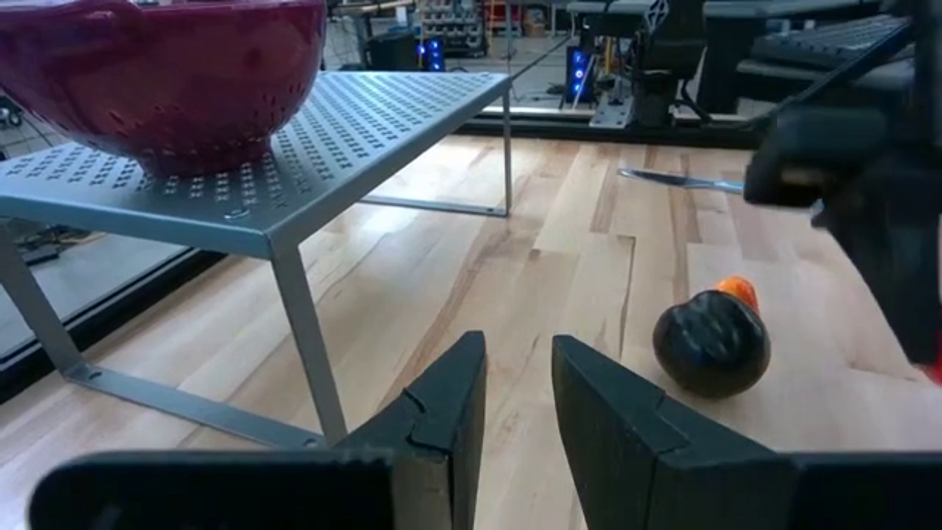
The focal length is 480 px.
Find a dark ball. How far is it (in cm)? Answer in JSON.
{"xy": [711, 336], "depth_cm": 24.6}
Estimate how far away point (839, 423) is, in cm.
24.8
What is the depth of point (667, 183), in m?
0.539
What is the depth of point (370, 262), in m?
0.418
